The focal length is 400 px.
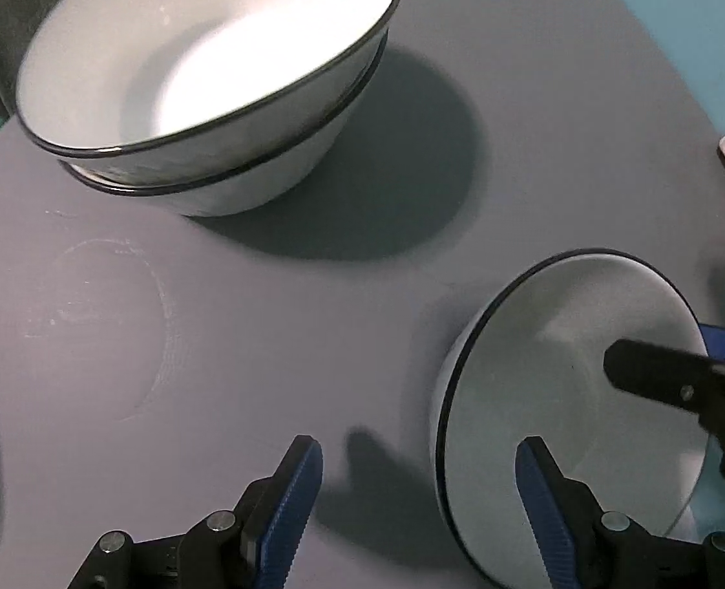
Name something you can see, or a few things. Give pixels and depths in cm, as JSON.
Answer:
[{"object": "round grey table", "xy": [225, 357], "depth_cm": 13.3}, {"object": "single white bowl", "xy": [555, 383], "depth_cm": 13.3}]

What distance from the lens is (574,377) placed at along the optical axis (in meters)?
0.133

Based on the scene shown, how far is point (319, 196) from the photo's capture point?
145 millimetres

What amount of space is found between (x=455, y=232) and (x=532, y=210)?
38 millimetres

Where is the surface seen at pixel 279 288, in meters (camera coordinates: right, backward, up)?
(-0.029, -0.139, 0.003)

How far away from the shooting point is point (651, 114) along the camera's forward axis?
0.178 m

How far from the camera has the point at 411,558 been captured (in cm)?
12.8

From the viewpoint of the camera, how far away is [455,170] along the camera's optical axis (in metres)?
0.153

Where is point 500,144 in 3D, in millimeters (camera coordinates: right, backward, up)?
(58, -158, 67)

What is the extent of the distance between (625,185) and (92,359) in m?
0.252

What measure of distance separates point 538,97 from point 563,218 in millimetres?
65

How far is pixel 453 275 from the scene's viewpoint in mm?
146

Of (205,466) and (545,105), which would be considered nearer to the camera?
(205,466)

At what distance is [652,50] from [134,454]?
15.05 inches

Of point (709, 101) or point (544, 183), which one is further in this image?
point (709, 101)

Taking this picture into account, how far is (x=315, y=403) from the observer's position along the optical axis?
0.441ft

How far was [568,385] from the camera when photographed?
5.23 inches

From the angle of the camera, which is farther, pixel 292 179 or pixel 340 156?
pixel 340 156
